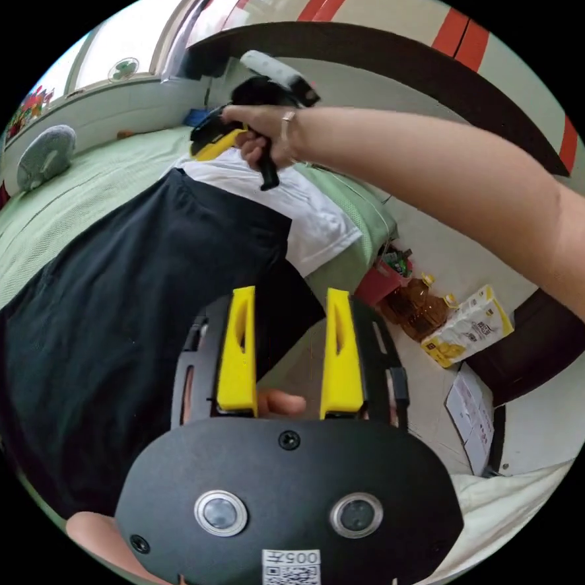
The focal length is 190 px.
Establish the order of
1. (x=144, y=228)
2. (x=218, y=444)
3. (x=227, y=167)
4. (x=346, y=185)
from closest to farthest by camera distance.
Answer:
(x=218, y=444) < (x=144, y=228) < (x=227, y=167) < (x=346, y=185)

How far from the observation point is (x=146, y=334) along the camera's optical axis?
196 millimetres

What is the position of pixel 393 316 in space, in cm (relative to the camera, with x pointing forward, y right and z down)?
(130.0, 78.7, 18.3)

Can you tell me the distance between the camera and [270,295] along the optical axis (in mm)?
279

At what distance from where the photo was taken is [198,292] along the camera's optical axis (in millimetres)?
249

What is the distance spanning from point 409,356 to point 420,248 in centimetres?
79.7

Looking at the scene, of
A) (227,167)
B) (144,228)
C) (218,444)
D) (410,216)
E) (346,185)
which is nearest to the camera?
(218,444)

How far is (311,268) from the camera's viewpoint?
0.373 meters

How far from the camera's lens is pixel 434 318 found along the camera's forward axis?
1.106 m

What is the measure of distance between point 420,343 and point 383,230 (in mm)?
1092

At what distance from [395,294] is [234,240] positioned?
1.262 metres

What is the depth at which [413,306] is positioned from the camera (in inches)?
45.93

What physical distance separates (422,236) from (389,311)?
1.975 feet

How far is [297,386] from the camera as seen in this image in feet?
2.588

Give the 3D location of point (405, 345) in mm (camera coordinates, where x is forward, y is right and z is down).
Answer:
(1238, 873, 407)

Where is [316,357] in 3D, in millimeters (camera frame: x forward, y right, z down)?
(881, 120, 323)

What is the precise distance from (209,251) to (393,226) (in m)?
0.919

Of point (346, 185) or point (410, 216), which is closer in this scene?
point (346, 185)

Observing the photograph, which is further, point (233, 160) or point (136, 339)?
point (233, 160)

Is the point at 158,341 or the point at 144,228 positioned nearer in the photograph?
the point at 158,341

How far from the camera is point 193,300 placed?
0.242 m

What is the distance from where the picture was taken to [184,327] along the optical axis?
22.2cm

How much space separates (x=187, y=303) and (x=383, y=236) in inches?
30.35
